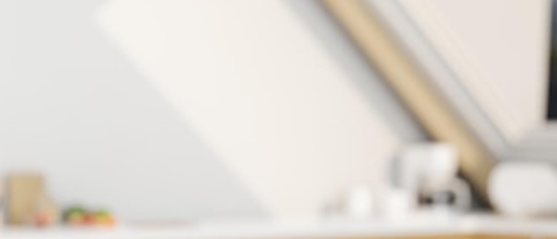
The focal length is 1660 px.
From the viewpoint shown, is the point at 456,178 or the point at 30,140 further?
the point at 456,178

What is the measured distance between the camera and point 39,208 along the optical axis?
5605mm

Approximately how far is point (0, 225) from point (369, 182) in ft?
6.22

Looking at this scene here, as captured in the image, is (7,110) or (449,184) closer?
(7,110)

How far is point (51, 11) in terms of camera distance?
5.71 meters

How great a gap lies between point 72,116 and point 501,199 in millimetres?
1854

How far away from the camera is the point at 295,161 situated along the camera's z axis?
258 inches

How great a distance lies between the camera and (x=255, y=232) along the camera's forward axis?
582 centimetres

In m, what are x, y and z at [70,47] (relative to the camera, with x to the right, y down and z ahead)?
(-0.72, -0.25, 5.77)

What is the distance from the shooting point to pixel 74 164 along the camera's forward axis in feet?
19.1

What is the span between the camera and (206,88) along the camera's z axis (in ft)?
20.5

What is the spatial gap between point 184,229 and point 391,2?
4.37 feet

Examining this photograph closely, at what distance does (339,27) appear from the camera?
6.68 meters

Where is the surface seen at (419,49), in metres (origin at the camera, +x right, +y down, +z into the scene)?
(0.55, -0.27, 6.48)

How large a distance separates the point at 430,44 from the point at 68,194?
5.15 feet

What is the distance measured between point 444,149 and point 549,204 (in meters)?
0.48

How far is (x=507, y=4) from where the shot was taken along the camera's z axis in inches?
248

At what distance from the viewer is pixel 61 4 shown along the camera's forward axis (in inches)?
226

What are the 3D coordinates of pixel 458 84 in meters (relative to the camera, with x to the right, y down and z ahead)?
(0.70, -0.14, 6.57)

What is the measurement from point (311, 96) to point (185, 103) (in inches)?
25.4
